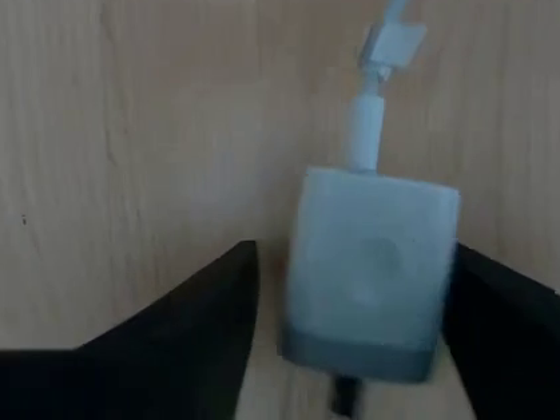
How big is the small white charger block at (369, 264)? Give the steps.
Actual size ~ 4.1 cm
Opposite edges: (352, 374), (384, 176)
Apparent size = sqrt((384 - 352)**2 + (374 - 176)**2) = 201 px
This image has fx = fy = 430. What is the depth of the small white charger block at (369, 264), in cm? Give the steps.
Depth = focal length * actual size / apparent size = 430 * 4.1 / 201 = 8.8 cm
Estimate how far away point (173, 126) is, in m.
0.113
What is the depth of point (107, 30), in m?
0.115
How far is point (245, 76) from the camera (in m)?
0.112
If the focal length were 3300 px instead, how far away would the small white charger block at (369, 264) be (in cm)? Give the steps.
Depth = focal length * actual size / apparent size = 3300 * 4.1 / 201 = 67.3 cm
